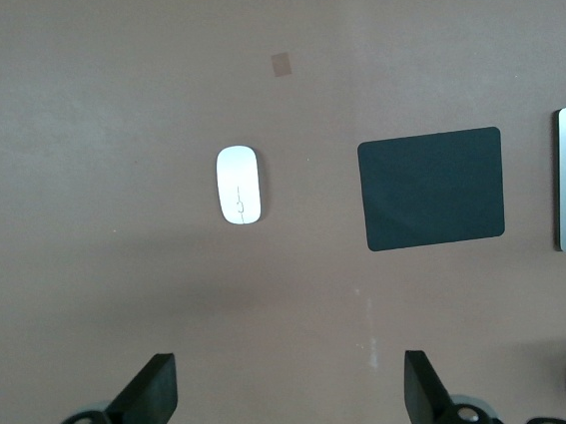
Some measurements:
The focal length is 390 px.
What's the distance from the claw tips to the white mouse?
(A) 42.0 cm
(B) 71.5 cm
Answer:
A
